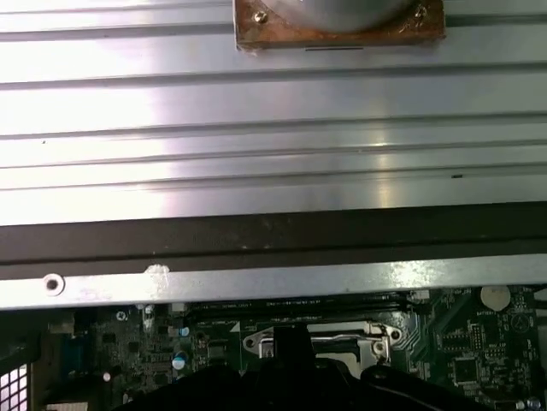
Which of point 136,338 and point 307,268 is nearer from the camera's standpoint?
point 307,268

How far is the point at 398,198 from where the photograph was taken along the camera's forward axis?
0.826 feet

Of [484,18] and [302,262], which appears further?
[484,18]

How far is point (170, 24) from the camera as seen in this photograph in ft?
0.835

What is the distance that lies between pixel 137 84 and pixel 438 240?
0.804 ft

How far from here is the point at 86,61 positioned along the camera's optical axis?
251 mm

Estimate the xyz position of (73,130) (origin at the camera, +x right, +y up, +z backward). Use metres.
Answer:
(-0.147, 0.058, -0.249)

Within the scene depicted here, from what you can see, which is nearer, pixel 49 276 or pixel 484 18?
pixel 49 276

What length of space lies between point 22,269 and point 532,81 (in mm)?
337

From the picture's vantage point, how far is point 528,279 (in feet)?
0.245

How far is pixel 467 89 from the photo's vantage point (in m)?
0.259

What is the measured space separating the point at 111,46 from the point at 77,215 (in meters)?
0.128

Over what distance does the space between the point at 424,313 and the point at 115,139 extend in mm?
249

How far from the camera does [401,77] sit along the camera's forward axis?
0.258 m

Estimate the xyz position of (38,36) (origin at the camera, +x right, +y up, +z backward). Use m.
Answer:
(-0.175, 0.129, -0.252)

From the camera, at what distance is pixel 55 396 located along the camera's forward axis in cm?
19.1

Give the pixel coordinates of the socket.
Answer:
(343,337)

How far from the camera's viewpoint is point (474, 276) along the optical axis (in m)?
0.074
